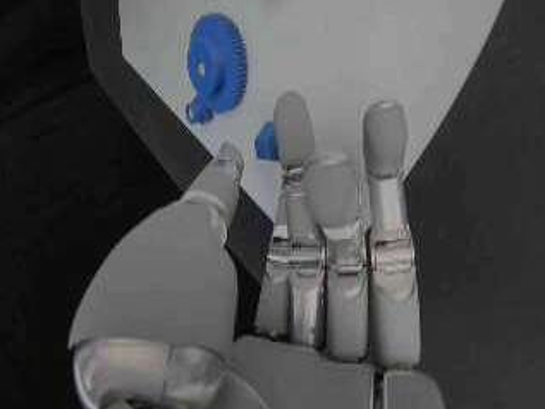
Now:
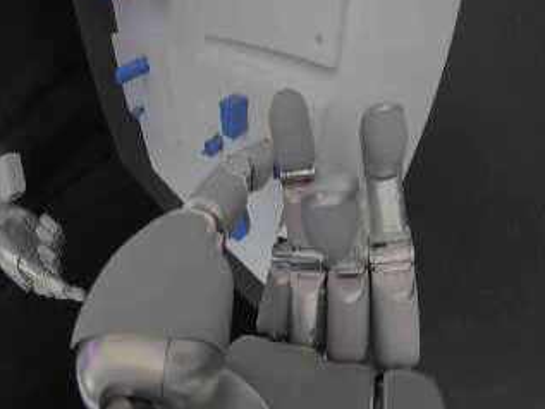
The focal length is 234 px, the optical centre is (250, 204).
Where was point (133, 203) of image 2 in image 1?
[98, 126]
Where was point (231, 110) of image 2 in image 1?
out of view
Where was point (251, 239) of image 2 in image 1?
[241, 111]
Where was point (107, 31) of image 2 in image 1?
out of view
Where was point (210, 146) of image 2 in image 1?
out of view
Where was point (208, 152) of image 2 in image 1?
out of view
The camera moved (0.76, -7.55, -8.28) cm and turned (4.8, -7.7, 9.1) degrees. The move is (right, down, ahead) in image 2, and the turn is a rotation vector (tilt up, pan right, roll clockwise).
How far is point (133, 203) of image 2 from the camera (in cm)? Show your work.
Match in image 1: (98, 126)
Lens distortion: too large to triangulate
Estimated depth ≈ 87.0 cm
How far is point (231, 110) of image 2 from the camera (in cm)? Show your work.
Match in image 1: out of view, so can't triangulate
Estimated depth ≈ 15.0 cm
